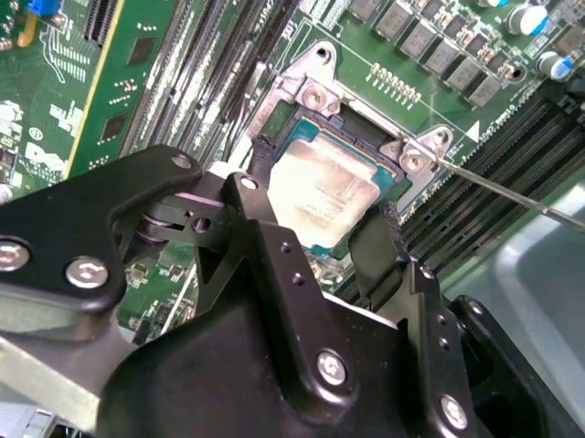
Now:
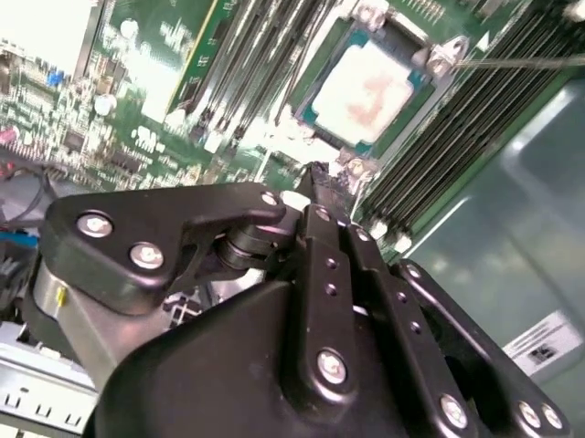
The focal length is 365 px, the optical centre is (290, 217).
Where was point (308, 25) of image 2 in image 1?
[241, 107]
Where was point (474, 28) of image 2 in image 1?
[462, 115]
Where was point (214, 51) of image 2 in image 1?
[116, 145]
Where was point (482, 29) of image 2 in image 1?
[472, 117]
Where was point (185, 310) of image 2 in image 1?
hidden
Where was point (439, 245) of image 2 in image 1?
hidden
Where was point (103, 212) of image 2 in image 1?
on the gripper
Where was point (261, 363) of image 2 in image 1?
on the gripper
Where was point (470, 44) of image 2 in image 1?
[455, 135]
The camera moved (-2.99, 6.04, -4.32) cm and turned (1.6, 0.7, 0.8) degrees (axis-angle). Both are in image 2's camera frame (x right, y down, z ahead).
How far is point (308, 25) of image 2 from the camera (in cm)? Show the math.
Same point in image 1: (241, 107)
Lens distortion: small
Without the rotation = (241, 107) rotated by (-1.6, -0.7, -0.8) degrees = (235, 119)
Shift in y = 119 - 25 = 94 px
Pixels from centre = 119 - 217 = -98 px
Depth = (focal length * move down - pixels from centre * move ahead) / shift = (365 * 6.04 - (-98) * (-4.32)) / 94 = (2204.6 - 423.36) / 94 = 1781.24 / 94 = 18.9 cm
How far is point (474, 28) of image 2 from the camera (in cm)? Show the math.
Same point in image 1: (462, 115)
Lens distortion: small
Without the rotation = (462, 115) rotated by (-1.6, -0.7, -0.8) degrees = (454, 124)
Shift in y = 124 - 28 = 96 px
Pixels from centre = 124 - 217 = -93 px
Depth = (focal length * move down - pixels from centre * move ahead) / shift = (365 * 6.04 - (-93) * (-4.32)) / 96 = (2204.6 - 401.76) / 96 = 1802.84 / 96 = 18.8 cm
